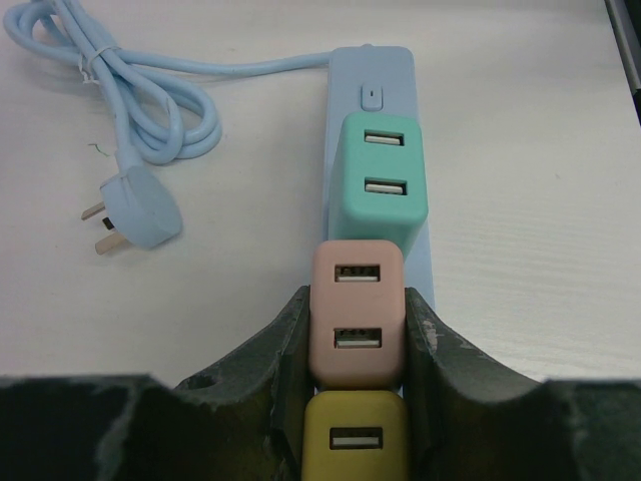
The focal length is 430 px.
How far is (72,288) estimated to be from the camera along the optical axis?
21.6 centimetres

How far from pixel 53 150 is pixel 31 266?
0.075m

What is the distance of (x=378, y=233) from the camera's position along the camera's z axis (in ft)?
0.407

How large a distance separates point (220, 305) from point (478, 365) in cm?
14.5

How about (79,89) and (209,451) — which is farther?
(79,89)

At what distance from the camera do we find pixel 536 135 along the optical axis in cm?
23.2

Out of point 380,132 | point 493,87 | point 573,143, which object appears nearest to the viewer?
point 380,132

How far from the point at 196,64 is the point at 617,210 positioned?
9.98 inches

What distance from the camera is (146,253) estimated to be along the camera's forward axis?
0.725 feet

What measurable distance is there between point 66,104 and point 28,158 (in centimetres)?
4.3

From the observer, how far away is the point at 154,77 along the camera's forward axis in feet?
0.836

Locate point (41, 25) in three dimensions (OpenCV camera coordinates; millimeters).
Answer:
(-189, -147, 316)

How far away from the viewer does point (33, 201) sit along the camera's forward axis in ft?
0.805

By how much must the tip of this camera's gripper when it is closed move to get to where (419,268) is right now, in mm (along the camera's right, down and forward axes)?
(24, -8, 17)

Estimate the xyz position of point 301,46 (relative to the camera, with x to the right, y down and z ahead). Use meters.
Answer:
(-0.011, -0.128, 0.289)

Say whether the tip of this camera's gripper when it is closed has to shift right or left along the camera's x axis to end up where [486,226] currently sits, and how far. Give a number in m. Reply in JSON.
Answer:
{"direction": "right", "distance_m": 0.068}

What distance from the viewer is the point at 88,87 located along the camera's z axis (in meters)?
0.288

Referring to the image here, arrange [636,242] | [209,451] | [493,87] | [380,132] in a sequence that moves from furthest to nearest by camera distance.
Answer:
1. [493,87]
2. [636,242]
3. [380,132]
4. [209,451]

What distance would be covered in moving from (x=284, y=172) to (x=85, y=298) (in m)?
0.113

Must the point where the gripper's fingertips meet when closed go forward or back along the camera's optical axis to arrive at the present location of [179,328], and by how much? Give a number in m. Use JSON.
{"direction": "forward", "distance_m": 0.051}

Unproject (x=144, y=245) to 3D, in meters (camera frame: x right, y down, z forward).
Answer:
(-0.079, 0.002, 0.207)

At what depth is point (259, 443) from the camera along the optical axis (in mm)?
70

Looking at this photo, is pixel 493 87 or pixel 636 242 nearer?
pixel 636 242

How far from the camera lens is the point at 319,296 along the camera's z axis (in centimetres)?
11.6

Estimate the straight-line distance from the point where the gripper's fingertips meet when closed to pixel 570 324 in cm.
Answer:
10.2

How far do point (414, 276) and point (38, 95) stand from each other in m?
0.266

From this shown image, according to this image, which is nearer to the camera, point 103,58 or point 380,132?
point 380,132
